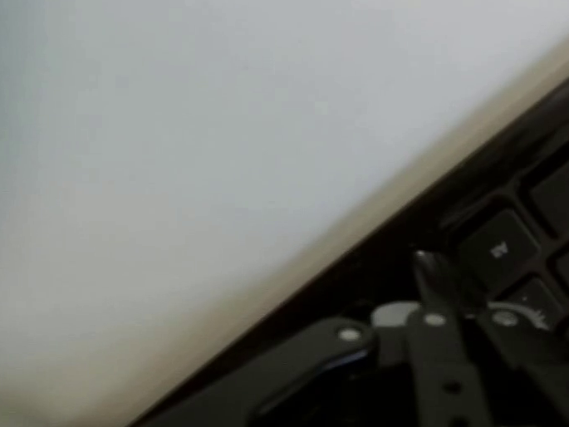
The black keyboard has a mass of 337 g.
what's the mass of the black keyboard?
337 g
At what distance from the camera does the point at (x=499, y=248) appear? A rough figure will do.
167 mm
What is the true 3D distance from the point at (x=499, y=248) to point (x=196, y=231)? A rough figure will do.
85 mm
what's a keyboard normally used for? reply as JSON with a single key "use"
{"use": "typing text and commands into a computer"}
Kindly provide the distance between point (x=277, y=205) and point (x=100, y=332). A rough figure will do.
64 mm
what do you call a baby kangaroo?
A baby kangaroo is called a joey.
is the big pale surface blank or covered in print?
blank
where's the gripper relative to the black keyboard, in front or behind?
The gripper is in front of the keyboard, blocking part of it from view.
